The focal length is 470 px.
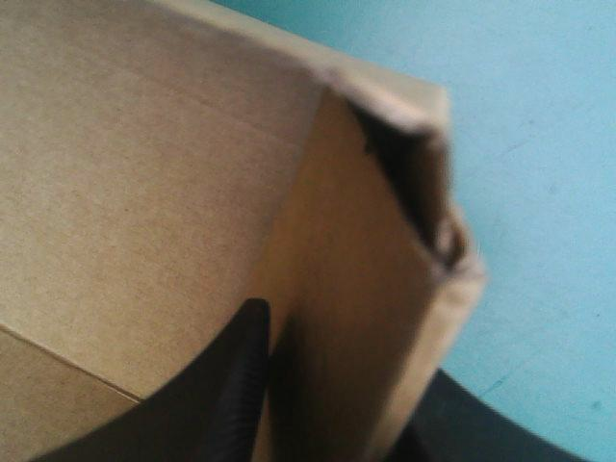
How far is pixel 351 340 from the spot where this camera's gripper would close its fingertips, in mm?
32

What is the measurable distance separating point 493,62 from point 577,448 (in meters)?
0.160

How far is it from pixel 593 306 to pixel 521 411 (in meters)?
0.052

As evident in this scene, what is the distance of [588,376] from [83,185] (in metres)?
0.219

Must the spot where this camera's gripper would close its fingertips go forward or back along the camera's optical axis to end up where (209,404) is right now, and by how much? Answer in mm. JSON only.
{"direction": "back", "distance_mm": 49}

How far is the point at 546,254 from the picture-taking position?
190 mm

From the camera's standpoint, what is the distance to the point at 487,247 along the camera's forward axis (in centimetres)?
19.3

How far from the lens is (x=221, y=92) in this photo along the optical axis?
0.184 m

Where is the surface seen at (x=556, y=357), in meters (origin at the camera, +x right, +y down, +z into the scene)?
(0.101, 0.060, 0.193)

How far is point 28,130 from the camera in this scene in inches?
7.83

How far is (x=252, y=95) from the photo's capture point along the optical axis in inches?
7.20

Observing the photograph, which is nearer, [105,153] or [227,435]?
[227,435]

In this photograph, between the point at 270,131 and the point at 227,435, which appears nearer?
the point at 227,435

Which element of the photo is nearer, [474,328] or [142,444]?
[142,444]

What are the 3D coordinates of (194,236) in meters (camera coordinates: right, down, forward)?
(-0.046, 0.011, 0.194)

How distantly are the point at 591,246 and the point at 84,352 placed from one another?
21.4 centimetres

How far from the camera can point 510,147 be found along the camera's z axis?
0.188 meters

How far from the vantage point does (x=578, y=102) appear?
0.597 feet

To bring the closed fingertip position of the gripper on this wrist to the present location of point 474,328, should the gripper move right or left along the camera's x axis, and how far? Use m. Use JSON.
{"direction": "right", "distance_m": 0.068}

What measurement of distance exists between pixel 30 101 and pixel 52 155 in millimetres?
23

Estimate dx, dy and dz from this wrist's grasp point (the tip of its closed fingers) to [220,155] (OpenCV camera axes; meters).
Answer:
(-0.035, -0.053, 0.065)

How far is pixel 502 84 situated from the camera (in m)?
0.186

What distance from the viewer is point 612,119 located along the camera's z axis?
180 mm

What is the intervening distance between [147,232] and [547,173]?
6.34 inches

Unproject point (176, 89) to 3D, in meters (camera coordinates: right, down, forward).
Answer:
(-0.051, -0.047, 0.186)
